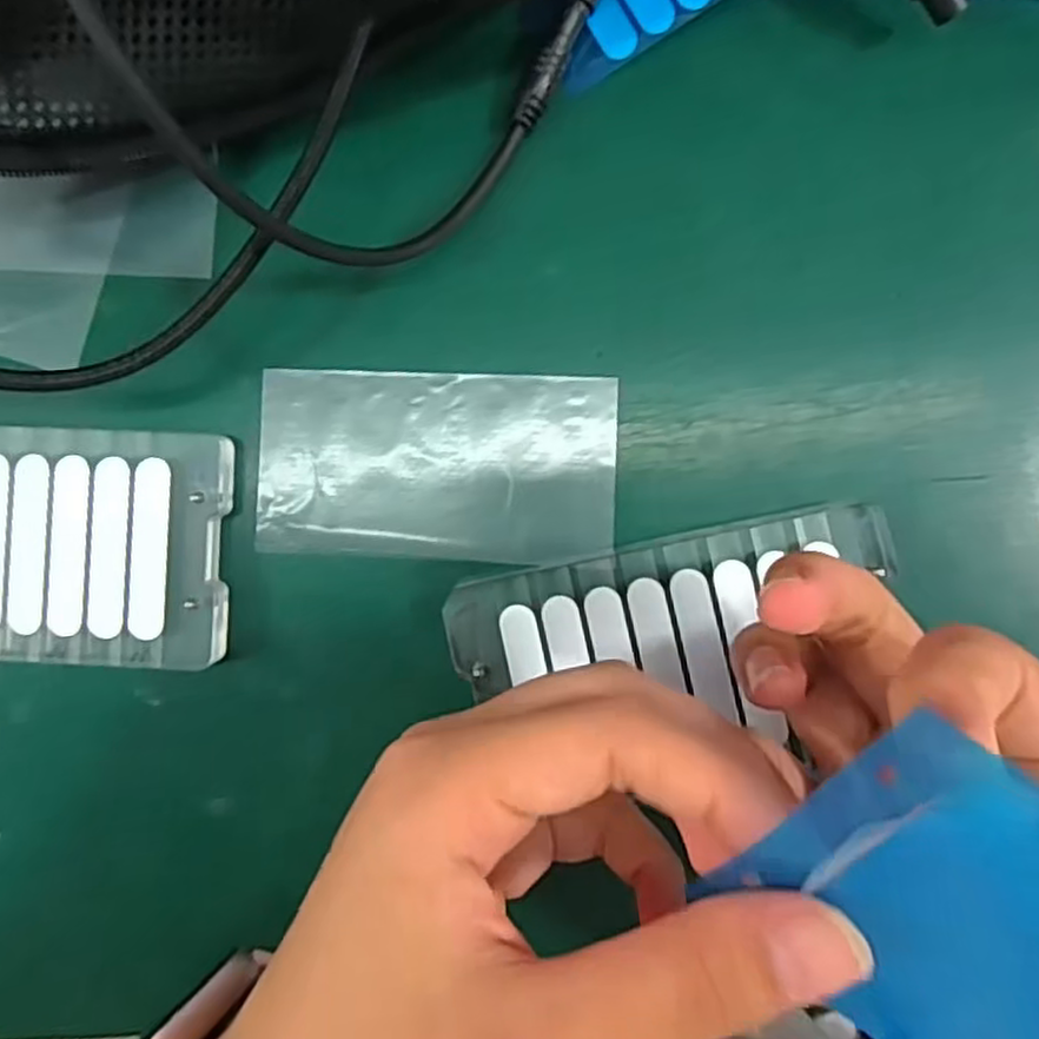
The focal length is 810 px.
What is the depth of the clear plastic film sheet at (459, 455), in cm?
24.0
